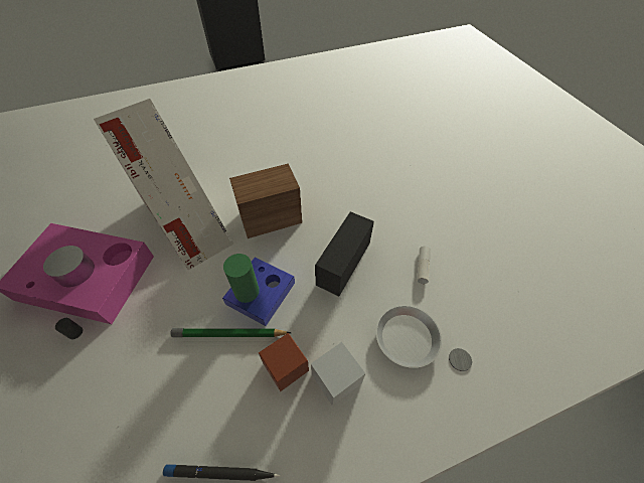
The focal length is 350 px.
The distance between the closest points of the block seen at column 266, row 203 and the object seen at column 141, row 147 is 2 cm.
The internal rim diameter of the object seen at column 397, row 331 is 7 cm.
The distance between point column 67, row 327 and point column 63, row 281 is 5 cm.
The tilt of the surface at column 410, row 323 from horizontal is 0 deg.
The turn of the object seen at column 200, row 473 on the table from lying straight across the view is 2 deg.
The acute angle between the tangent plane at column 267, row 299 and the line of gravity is 90 deg.
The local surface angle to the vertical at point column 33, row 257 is 90 deg.
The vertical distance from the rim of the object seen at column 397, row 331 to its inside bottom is 1 cm.
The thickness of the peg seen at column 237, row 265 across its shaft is 3 cm.
